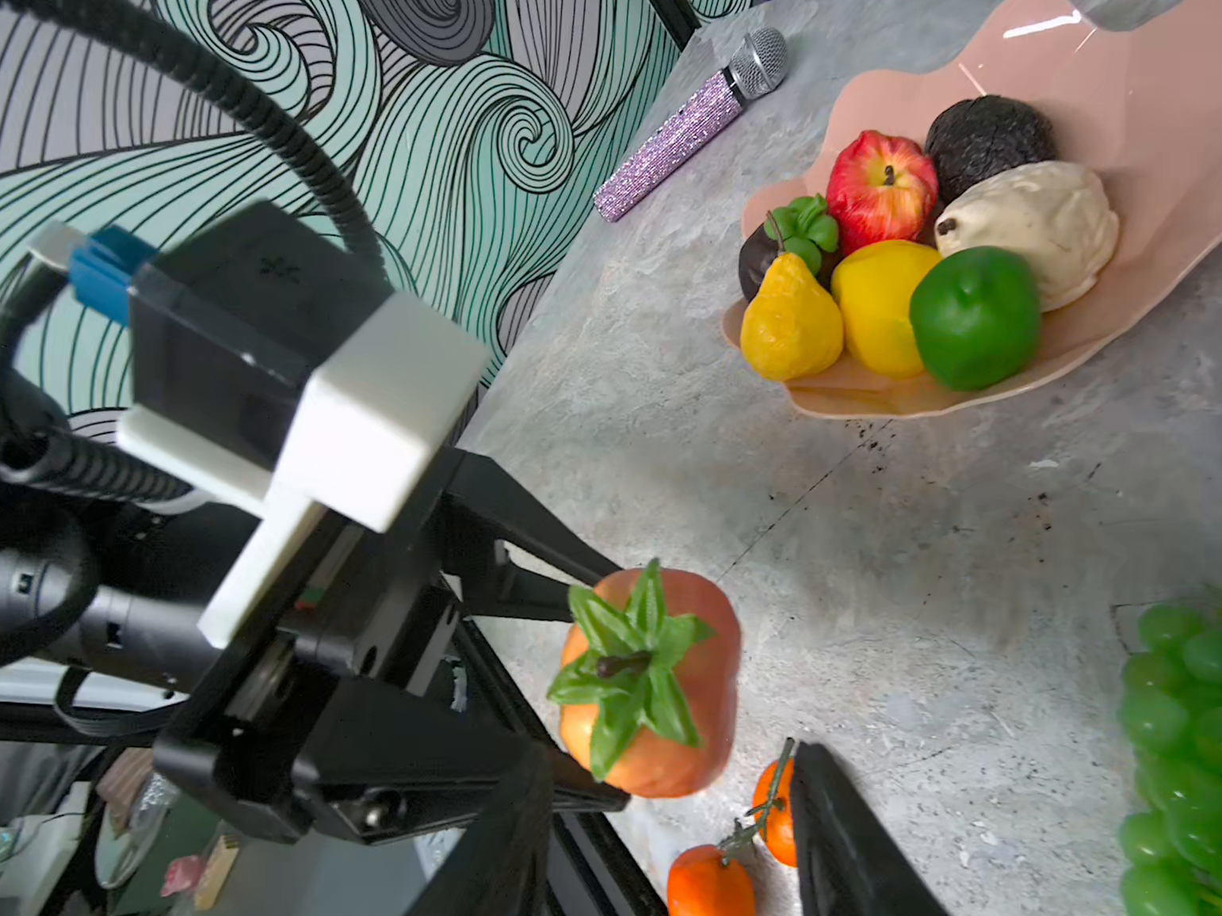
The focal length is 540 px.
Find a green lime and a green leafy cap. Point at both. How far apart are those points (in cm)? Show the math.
Green lime: pixel (977, 322), depth: about 21.0 cm
Green leafy cap: pixel (608, 668), depth: about 12.3 cm
Offset across the image: about 16.6 cm
Depth offset = 21.0 - 12.3 = 8.7 cm
Distance = sqrt(offset across the image^2 + depth offset^2) = sqrt(16.6^2 + 8.7^2) = 18.7 cm
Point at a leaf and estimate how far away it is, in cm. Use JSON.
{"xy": [671, 721], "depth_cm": 11.9}
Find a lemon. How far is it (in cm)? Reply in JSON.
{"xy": [877, 279], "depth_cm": 27.1}
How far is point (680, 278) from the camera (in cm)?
50.8
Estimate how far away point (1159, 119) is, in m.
0.254
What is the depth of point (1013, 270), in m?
0.207
